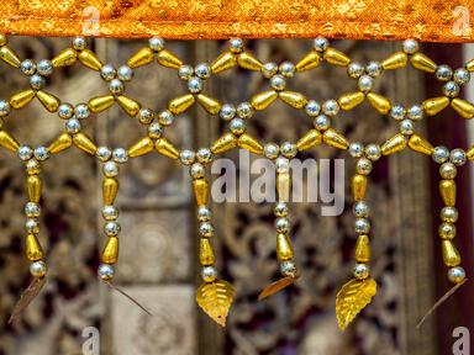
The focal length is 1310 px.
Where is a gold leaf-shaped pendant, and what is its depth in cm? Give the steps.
Location: (353, 300)
Opposite edges: (337, 322), (369, 279)
Apparent size = √((369 − 337)² + (322 − 279)²) = 54 px
True size ≈ 3.0 cm
Depth = focal length × true size ÷ apparent size = 1310 × 3.0 ÷ 54 = 72.8 cm
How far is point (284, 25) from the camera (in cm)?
73.6
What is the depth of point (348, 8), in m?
0.738
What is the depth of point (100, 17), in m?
0.736
